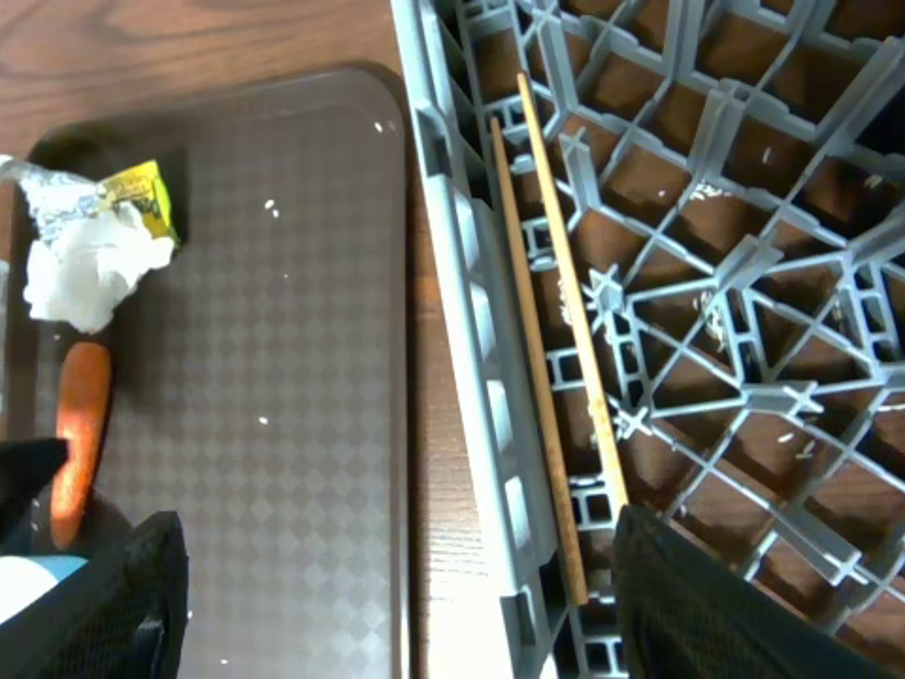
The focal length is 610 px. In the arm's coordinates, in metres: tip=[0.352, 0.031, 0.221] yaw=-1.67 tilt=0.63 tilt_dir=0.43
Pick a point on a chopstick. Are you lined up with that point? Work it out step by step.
Chopstick: at (555, 463)
Where the gripper would land, going straight down: (558, 456)
Error right in the image ≈ -0.002 m
Error up in the image ≈ -0.003 m
Image right, in the arm's axes = (cos(yaw), sin(yaw)) = (cos(-1.67), sin(-1.67)) = (-0.099, -0.995)
Image up, in the arm's axes = (-sin(yaw), cos(yaw)) = (0.995, -0.099)
Move = error right × image right + error up × image up = -0.002 × (-0.099, -0.995) + (-0.003) × (0.995, -0.099) = (-0.003, 0.002) m
New position = tip + move = (0.352, 0.031) + (-0.003, 0.002) = (0.349, 0.033) m
Distance to move = √((-0.003)² + 0.002²) = 0.004 m
Lined up (within 0.02 m)? 0.004 < 0.02, so yes
